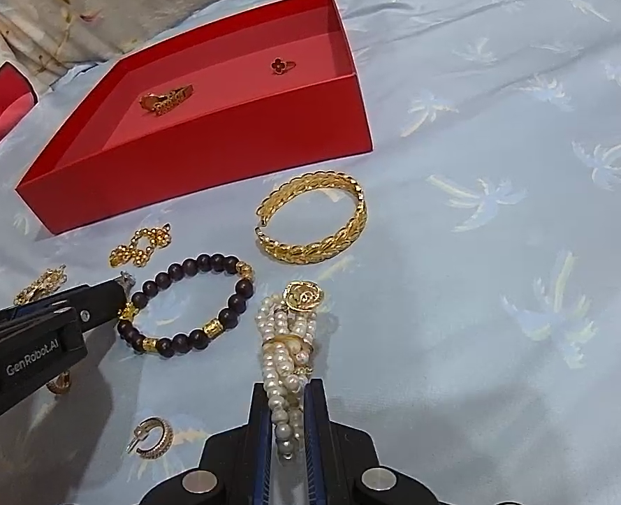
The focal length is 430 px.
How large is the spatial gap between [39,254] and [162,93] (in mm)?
227

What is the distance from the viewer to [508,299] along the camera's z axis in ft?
0.515

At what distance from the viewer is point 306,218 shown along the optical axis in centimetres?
22.1

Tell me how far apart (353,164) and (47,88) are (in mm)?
630

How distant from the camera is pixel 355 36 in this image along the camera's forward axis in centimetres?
38.3

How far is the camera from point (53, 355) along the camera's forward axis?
0.112 meters

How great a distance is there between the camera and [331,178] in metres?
0.230

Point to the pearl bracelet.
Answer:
(287, 346)

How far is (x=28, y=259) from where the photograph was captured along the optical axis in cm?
27.8

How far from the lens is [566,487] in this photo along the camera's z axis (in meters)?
0.102

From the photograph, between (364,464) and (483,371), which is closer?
(364,464)

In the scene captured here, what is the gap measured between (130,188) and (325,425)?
224 mm

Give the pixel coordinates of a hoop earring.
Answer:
[152,438]

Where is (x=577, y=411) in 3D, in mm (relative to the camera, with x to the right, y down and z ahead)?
(91, 51, 118)

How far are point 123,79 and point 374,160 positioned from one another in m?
0.335

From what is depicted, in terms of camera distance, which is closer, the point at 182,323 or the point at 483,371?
the point at 483,371

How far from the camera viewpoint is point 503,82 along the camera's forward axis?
0.887 feet

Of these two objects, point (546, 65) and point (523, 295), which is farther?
point (546, 65)

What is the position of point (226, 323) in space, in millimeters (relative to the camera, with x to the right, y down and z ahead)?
(-36, 30, 181)
